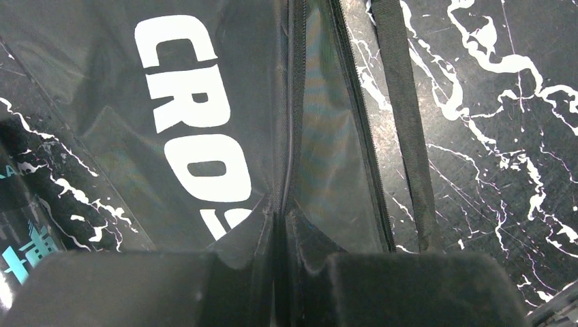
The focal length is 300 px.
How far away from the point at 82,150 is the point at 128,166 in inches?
1.44

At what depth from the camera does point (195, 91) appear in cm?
21.4

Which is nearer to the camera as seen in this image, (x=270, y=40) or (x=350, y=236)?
(x=270, y=40)

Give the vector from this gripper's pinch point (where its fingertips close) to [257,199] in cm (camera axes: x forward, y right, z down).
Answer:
(8.1, -1.8, 0.8)

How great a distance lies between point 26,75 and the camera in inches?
8.43

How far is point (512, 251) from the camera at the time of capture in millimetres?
232

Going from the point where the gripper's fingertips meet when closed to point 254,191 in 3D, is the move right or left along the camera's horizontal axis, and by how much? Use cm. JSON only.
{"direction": "left", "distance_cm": 2.0}

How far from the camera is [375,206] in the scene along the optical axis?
0.734ft

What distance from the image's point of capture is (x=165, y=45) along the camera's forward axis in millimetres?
207

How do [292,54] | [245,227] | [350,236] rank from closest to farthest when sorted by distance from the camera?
[245,227] → [292,54] → [350,236]

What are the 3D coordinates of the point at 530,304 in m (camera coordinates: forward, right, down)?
(0.242, 0.205, 0.114)

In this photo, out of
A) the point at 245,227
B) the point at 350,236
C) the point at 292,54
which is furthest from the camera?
the point at 350,236

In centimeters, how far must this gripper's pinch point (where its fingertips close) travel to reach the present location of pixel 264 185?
8.0

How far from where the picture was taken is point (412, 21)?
7.74 inches

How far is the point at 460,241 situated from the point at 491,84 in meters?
0.120

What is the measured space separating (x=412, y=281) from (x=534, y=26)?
0.248 metres

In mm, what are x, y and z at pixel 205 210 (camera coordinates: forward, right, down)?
(235, -62, 34)

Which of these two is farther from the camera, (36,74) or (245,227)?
(36,74)

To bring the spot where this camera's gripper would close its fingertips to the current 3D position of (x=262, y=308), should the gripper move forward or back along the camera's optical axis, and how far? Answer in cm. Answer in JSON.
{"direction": "back", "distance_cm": 9.2}

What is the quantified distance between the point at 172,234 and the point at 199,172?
0.058 metres

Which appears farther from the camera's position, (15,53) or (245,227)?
(15,53)

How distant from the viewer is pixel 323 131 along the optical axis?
211 mm

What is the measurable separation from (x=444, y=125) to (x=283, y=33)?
0.132m

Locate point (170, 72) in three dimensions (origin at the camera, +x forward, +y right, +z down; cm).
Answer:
(21.1, -8.1, -6.8)

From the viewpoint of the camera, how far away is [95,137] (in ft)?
0.734

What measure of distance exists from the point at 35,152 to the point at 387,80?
270mm

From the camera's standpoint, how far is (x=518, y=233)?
0.749 ft
